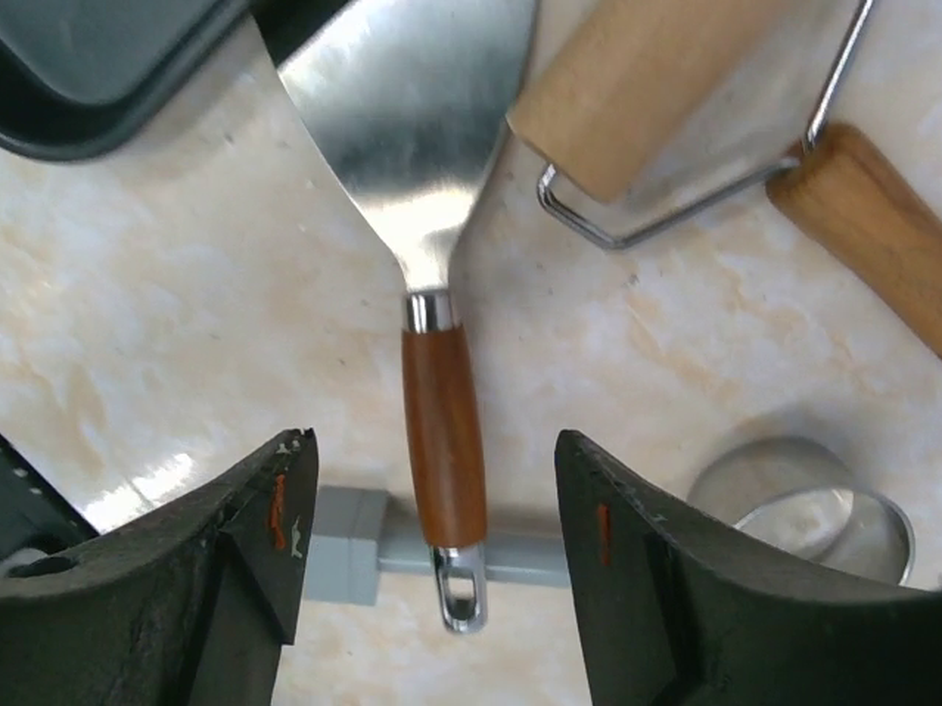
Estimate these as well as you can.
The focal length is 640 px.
Q: how much further does the gripper need to advance to be level with the wooden roller at (649,55)
Round it.
A: 8 cm
Q: left or right to line up w/ the wooden roller at (649,55)?
A: Right
